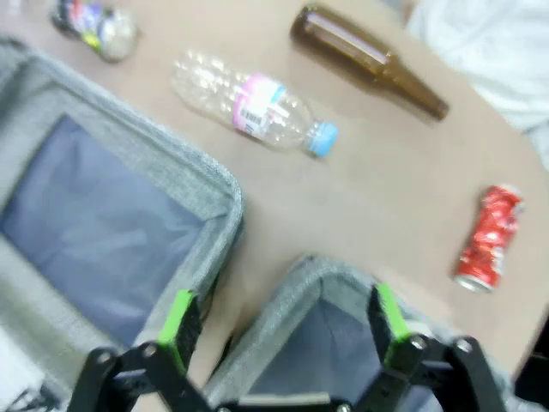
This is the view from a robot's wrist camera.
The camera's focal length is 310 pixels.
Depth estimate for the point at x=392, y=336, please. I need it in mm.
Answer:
97 mm
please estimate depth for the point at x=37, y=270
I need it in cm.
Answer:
26.9 cm
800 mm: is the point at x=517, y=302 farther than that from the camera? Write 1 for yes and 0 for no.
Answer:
0
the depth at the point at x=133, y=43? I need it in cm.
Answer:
29.8 cm
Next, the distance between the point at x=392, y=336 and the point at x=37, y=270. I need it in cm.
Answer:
35.1 cm
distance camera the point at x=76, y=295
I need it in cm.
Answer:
27.5 cm
